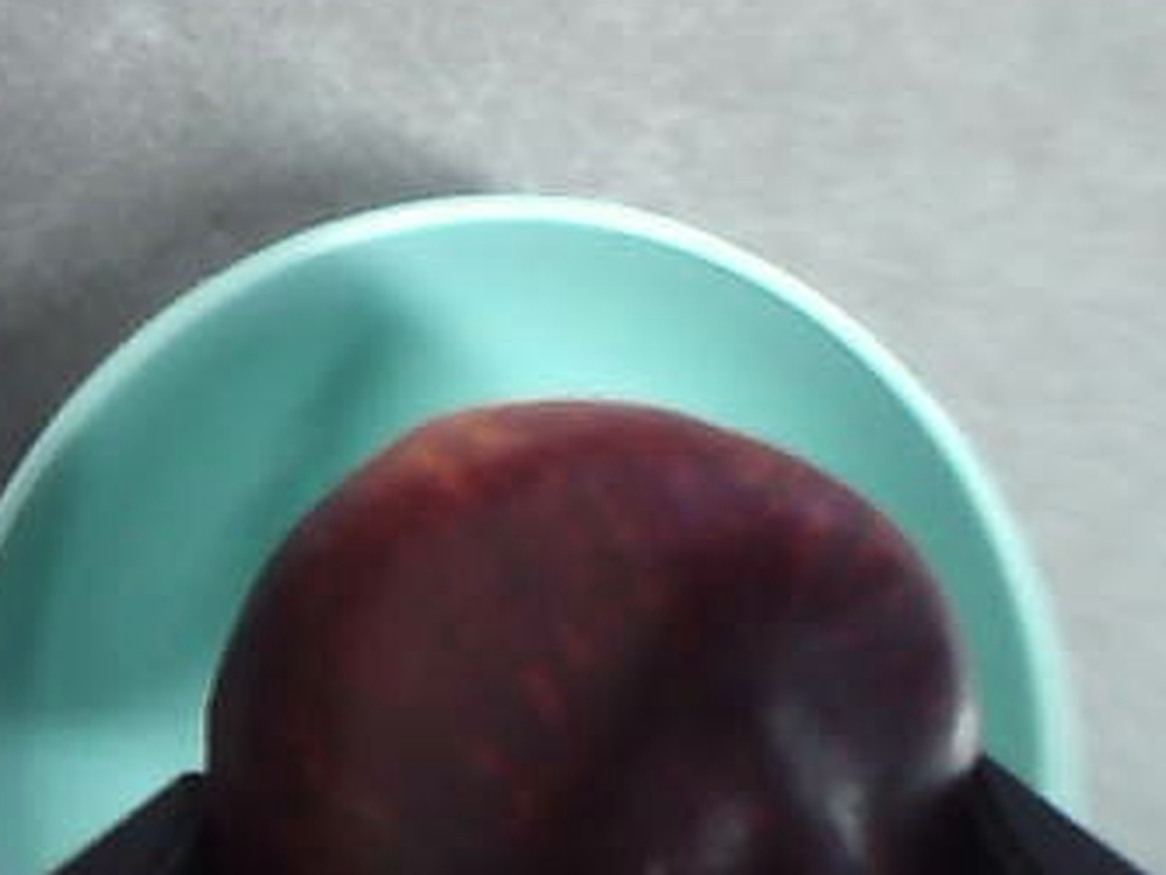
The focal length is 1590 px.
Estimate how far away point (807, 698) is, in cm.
10.4
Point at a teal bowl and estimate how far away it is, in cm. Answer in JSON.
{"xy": [369, 323], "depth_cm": 18.8}
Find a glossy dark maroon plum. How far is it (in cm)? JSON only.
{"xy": [593, 722], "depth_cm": 10.0}
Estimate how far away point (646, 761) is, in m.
0.100
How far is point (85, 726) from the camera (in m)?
0.181
